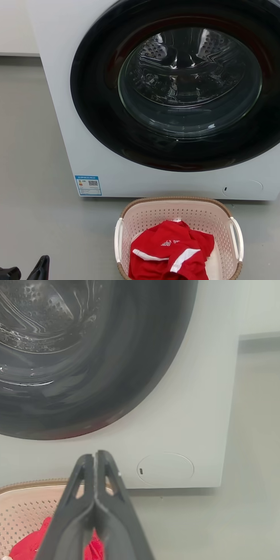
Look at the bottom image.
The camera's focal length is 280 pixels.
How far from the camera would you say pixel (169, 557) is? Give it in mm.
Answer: about 512 mm
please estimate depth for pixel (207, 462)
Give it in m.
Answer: about 0.555 m
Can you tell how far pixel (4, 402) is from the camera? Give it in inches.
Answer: about 17.6 in
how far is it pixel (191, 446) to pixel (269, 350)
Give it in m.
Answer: about 0.620 m
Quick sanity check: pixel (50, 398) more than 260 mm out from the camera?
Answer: yes
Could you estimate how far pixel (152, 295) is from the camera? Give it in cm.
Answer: about 31.8 cm
